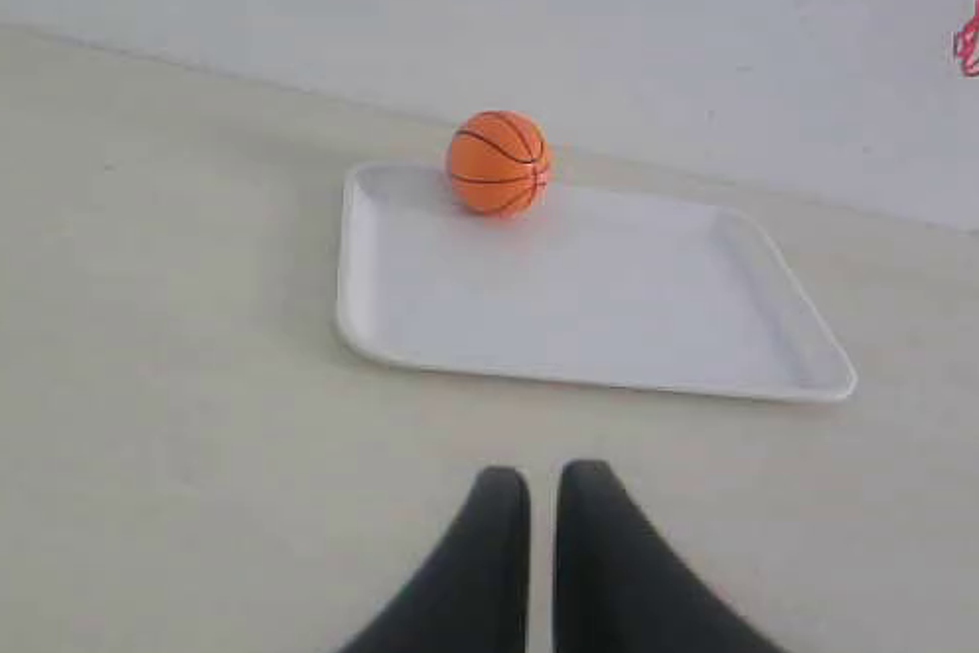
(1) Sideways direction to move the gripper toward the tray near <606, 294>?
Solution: Right
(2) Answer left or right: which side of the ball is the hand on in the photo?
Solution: Right
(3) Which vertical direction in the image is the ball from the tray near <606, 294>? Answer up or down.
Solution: Up
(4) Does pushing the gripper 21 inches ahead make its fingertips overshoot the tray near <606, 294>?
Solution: Yes
